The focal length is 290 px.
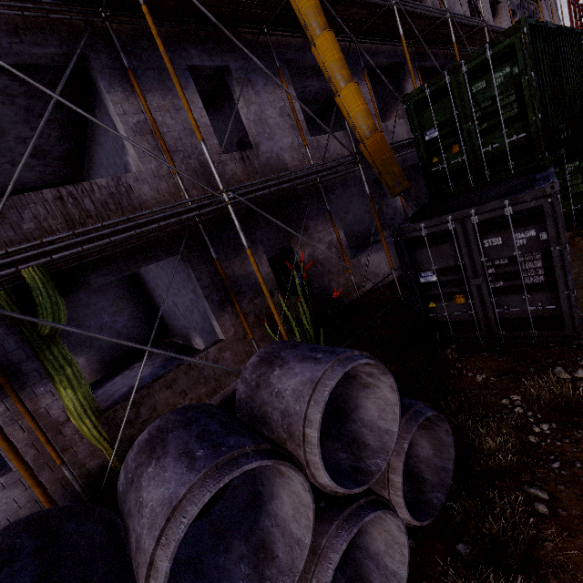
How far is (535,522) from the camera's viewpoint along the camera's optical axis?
2814mm

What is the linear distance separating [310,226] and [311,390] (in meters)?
6.84

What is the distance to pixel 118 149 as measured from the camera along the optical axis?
25.0 ft

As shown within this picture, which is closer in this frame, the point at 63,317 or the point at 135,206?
the point at 63,317

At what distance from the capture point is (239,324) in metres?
7.11

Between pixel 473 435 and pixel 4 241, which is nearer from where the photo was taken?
pixel 473 435

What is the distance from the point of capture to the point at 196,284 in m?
6.65

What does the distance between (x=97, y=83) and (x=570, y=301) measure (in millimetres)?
9226

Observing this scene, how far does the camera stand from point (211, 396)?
21.7 feet

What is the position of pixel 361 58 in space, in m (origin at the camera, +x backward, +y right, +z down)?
(-10.06, 2.41, -8.03)

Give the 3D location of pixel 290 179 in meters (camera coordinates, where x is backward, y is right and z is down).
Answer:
(-6.70, -0.03, -2.56)

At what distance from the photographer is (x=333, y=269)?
30.0 feet

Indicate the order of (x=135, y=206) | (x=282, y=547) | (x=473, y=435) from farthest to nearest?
(x=135, y=206), (x=473, y=435), (x=282, y=547)

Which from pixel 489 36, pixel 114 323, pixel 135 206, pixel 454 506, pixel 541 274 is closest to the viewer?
pixel 454 506

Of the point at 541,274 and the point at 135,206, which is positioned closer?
the point at 541,274

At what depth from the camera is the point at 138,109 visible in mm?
5984

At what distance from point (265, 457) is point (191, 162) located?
6.46 metres

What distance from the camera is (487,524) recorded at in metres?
2.76

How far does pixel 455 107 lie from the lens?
6.47 meters

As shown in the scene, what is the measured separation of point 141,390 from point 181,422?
3.92 metres

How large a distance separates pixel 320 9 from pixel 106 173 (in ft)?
25.7

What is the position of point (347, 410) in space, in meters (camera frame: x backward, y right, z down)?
(-3.39, 0.65, 1.38)

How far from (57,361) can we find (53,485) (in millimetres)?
2086
